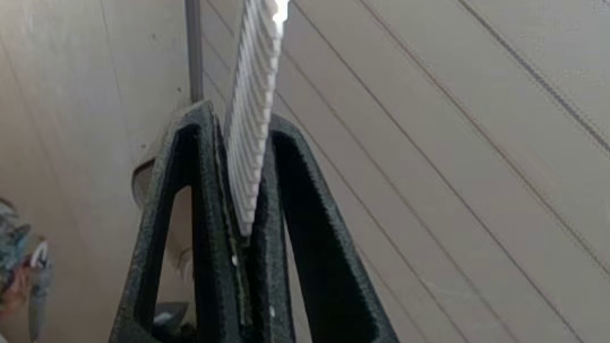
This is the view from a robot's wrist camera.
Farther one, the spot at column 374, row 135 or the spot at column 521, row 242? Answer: The spot at column 374, row 135 is deeper.
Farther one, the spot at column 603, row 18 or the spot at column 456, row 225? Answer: The spot at column 456, row 225 is deeper.
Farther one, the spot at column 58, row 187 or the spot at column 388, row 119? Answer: The spot at column 58, row 187 is deeper.
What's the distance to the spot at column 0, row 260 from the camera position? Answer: Roughly 160.8 centimetres.
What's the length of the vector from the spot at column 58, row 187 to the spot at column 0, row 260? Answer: It comes to 22.5 centimetres.
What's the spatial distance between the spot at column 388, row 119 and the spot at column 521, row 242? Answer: Around 22.5 centimetres.
